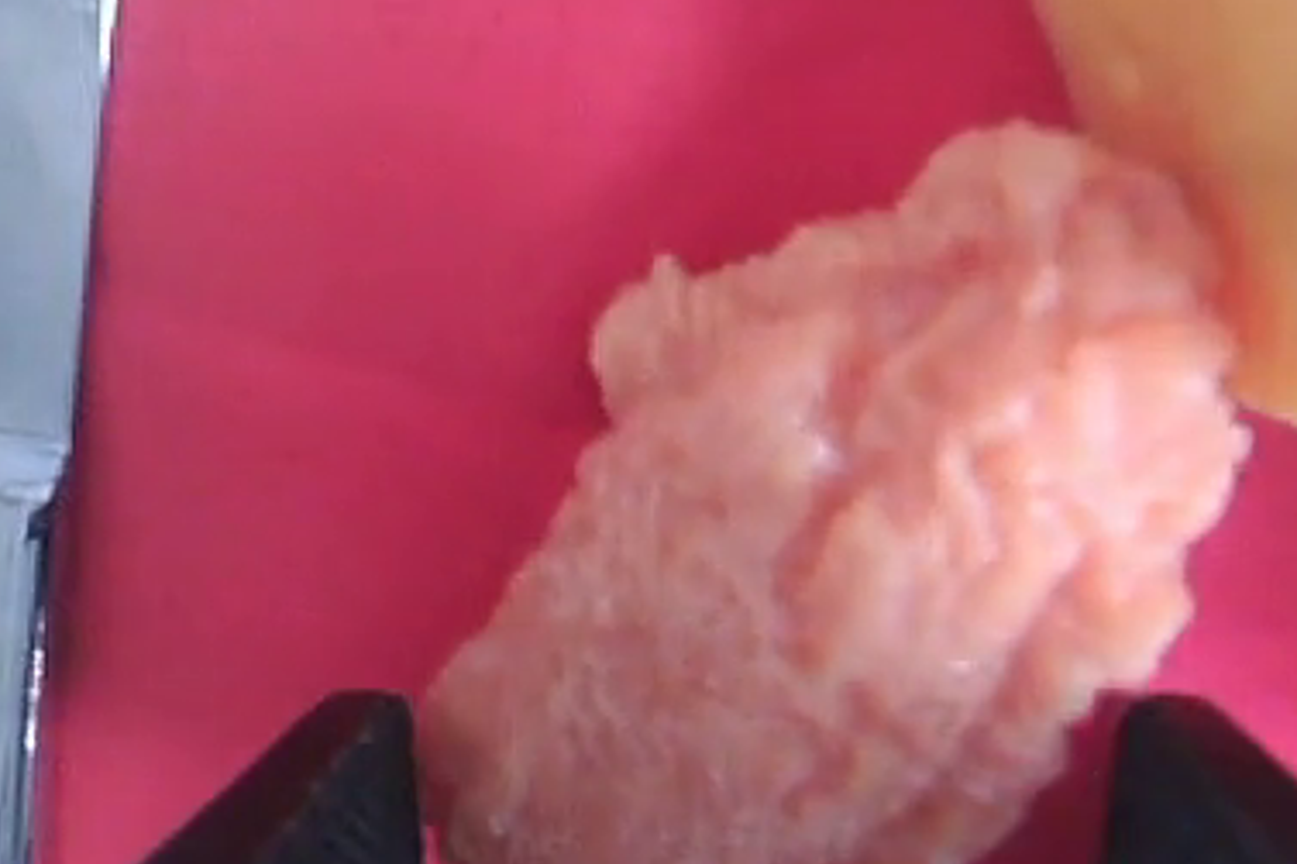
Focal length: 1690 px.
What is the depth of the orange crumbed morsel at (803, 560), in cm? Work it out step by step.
True size ≈ 3.6 cm
Edge pixels: (583, 459), (1095, 696)
Size in the image = √((1095 - 583)² + (696 - 459)²) = 564 px
Distance from the camera = focal length · true size / size in the image = 1690 · 3.6 / 564 = 10.8 cm
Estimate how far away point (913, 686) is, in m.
0.103
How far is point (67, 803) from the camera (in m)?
0.143
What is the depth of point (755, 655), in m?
0.103
